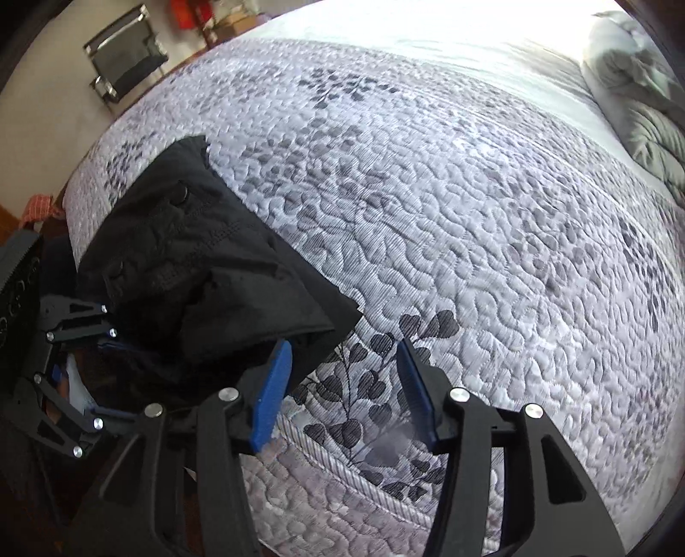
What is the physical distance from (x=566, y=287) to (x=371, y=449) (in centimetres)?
25.4

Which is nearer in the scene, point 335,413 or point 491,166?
point 335,413

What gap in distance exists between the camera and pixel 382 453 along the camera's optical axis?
18.8 cm

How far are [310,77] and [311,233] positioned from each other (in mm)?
365

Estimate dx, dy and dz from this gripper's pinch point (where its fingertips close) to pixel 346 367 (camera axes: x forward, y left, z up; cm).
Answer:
(8.3, -0.1, -3.7)

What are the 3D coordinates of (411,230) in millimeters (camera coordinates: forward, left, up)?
(243, -65, 48)

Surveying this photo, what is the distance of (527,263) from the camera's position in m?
0.22

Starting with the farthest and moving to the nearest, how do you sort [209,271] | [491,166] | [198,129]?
[198,129], [491,166], [209,271]

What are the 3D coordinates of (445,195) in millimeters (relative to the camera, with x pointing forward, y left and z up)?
(257, -109, 92)

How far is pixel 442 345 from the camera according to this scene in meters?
0.20

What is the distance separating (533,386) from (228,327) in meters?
0.25

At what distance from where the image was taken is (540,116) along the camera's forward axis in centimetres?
30.8

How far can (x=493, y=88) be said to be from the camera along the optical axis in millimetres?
348

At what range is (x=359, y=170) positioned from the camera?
27.9 cm

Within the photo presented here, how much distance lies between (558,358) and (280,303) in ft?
0.83

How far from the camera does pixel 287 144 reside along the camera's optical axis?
1.005ft

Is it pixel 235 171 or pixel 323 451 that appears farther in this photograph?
pixel 235 171

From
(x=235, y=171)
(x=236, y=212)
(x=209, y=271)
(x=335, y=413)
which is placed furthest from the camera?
(x=235, y=171)

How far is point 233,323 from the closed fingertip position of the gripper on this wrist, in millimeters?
70

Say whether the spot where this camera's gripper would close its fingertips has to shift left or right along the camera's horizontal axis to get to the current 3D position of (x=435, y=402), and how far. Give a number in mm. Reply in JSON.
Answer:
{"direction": "right", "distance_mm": 29}

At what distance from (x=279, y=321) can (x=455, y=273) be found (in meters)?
0.16

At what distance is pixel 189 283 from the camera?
0.506 feet

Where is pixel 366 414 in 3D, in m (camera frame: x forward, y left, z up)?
(0.199, -0.019, -0.112)

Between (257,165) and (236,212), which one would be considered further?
(257,165)

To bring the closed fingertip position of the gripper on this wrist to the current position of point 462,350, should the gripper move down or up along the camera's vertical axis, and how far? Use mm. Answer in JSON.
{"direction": "down", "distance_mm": 22}

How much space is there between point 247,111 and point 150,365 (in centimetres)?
40.9

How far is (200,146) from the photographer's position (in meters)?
0.25
